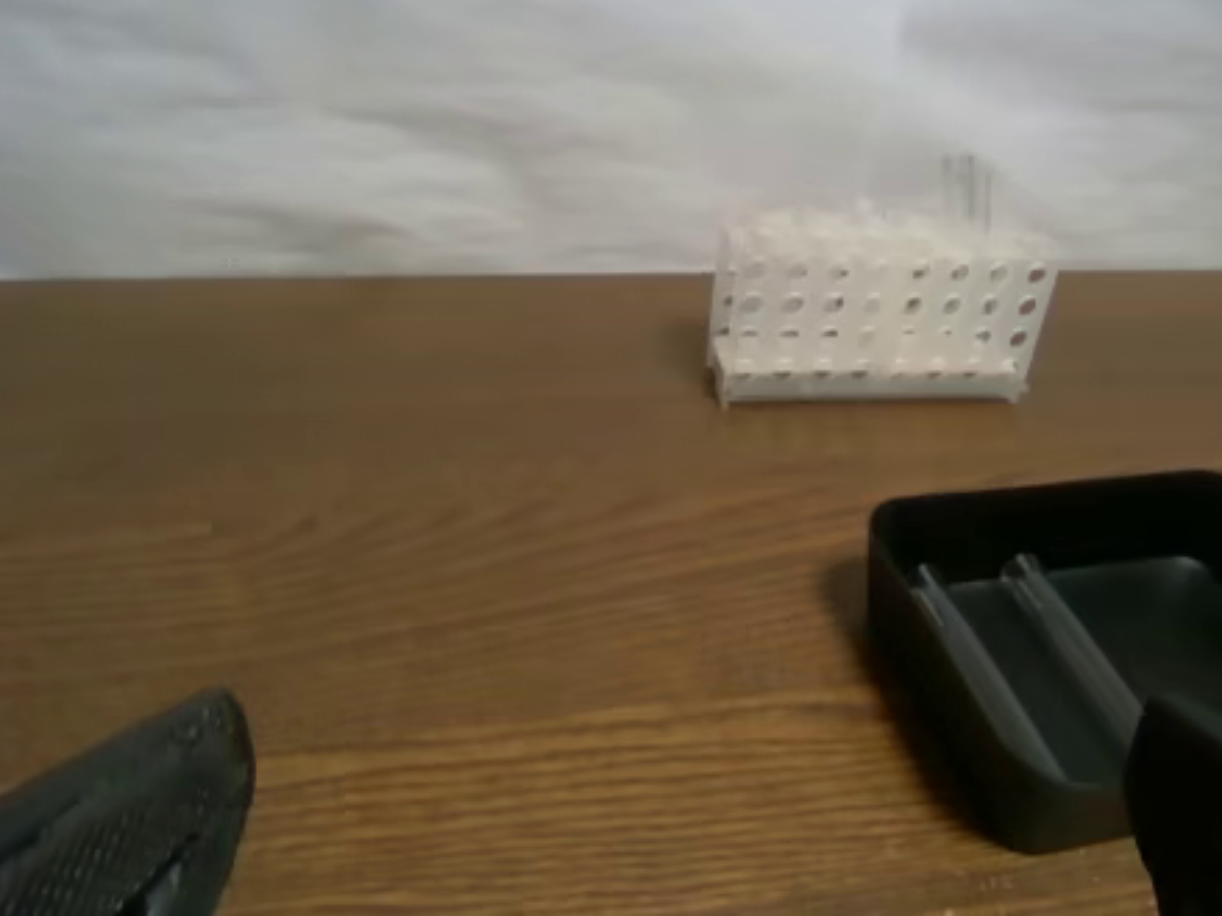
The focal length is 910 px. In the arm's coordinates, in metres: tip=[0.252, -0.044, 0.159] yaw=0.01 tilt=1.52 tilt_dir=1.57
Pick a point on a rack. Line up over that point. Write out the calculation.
Rack: pixel (881, 313)
Where the gripper would land: below the picture
Gap right in the picture ≈ 0.092 m
Gap up in the picture ≈ 0.386 m
Picture right, in the arm's axes = (cos(yaw), sin(yaw)) = (cos(0.01), sin(0.01)) = (1.000, 0.010)
Picture up, in the arm's axes = (-sin(yaw), cos(yaw)) = (-0.010, 1.000)
Move = gap right × picture right + gap up × picture up = 0.092 × (1.000, 0.010) + 0.386 × (-0.010, 1.000) = (0.088, 0.387) m
New position = tip + move = (0.252, -0.044) + (0.088, 0.387) = (0.340, 0.343) m
Distance to move = √(0.088² + 0.387²) = 0.397 m
Lined up already (within 0.02 m)? 0.397 ≥ 0.02, so no
